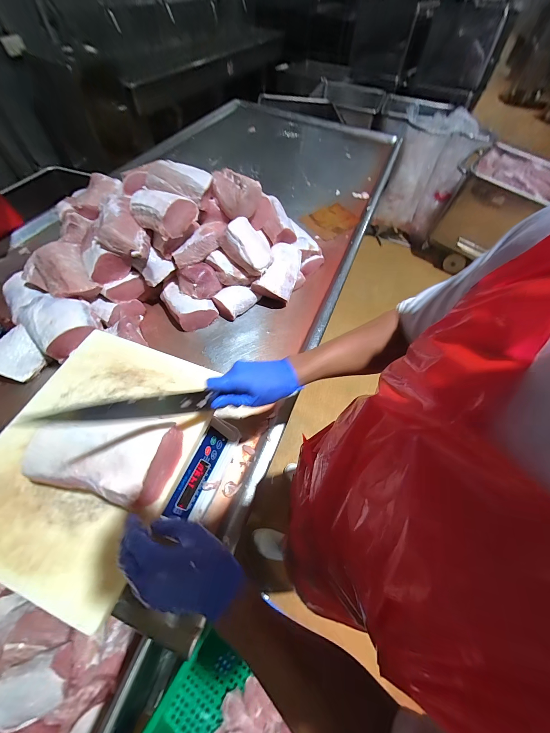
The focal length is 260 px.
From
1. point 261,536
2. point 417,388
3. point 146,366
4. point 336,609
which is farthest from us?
point 261,536

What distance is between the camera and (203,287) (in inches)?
29.17

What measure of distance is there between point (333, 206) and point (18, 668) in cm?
177.8

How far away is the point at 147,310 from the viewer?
811 millimetres

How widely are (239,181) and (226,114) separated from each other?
1816 millimetres

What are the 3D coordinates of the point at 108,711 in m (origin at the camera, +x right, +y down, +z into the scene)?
(-0.424, 0.878, 0.658)

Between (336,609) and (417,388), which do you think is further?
(336,609)

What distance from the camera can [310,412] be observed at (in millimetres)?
1561

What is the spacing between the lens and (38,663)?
2.022 ft

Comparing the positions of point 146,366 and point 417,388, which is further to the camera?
point 146,366

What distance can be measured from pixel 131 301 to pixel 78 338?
0.173m

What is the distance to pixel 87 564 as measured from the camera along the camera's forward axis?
0.346 metres

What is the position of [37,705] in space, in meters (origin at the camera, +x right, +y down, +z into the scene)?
(-0.545, 0.777, 0.593)

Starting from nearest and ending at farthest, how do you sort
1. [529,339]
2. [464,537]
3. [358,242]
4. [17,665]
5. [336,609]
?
[464,537], [529,339], [336,609], [17,665], [358,242]

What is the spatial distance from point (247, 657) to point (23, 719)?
2.618 ft

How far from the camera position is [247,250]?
0.722m

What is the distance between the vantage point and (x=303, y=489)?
1.283 feet

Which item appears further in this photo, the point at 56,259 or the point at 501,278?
the point at 56,259

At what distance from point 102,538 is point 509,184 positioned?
281.7cm

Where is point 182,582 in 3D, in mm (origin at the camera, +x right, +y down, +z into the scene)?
(-101, 236, 282)

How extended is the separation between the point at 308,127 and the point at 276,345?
1.874 meters

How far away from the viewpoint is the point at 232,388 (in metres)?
0.375

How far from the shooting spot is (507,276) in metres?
0.203
